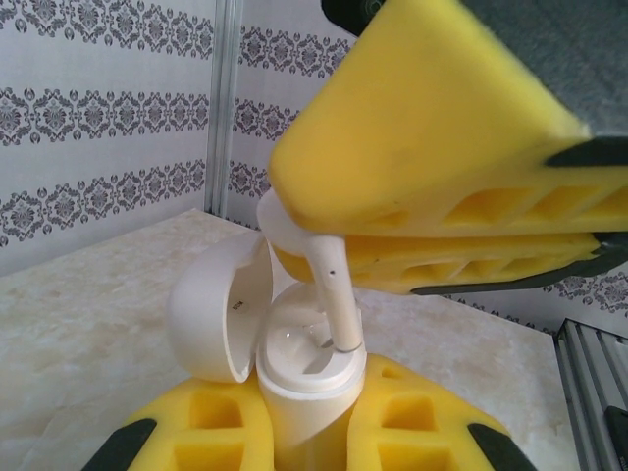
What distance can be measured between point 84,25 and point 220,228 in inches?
15.40

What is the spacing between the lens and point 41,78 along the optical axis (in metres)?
0.50

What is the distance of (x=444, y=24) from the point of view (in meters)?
0.05

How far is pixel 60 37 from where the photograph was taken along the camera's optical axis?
505 millimetres

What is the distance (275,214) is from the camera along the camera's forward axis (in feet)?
0.21

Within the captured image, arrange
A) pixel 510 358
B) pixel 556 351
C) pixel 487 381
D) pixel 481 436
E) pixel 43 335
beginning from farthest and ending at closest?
pixel 556 351 > pixel 510 358 > pixel 487 381 > pixel 43 335 > pixel 481 436

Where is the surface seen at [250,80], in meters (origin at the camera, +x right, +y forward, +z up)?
(-0.115, 0.779, 0.319)

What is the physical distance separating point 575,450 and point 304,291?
464 millimetres

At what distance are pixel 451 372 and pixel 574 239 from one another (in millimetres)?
456

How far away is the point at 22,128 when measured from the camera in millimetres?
497

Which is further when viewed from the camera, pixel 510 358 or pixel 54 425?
pixel 510 358

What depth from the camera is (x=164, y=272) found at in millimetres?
586

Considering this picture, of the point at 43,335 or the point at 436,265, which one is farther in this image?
the point at 43,335

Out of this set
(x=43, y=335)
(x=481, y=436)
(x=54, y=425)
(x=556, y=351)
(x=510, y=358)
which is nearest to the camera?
(x=481, y=436)

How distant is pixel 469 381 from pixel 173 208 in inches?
24.47

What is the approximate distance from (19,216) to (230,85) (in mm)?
454

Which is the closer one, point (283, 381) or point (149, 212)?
point (283, 381)

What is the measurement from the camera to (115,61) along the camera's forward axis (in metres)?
0.58

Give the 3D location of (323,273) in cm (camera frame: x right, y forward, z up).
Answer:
(0.3, 6.4, -0.6)

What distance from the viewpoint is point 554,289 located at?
0.64 m

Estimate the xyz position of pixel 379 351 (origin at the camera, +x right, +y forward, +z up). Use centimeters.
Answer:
(9.2, 49.6, -14.5)

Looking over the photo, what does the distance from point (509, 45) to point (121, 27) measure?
67.9cm

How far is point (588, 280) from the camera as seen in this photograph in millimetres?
618
